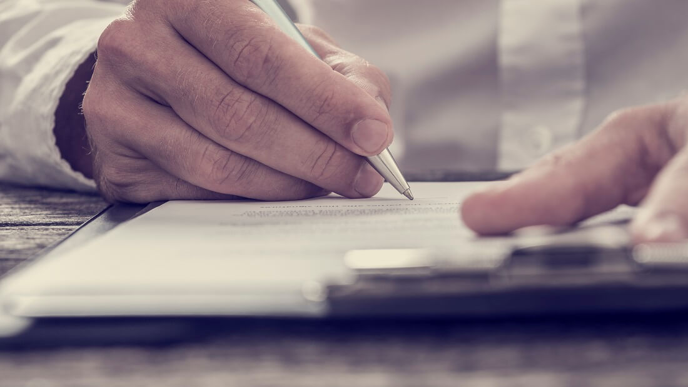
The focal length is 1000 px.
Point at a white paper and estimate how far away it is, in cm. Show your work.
Pixel: (238, 253)
Edges: (0, 296), (504, 241)
Apparent span = √((504 − 0)² + (296 − 241)²) = 507 px
Actual span ≈ 17.5 cm
Distance = focal length × actual span / apparent span = 1000 × 17.5 / 507 = 34.5 cm
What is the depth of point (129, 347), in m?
0.289
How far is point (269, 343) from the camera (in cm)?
28.8
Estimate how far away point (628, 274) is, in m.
0.291
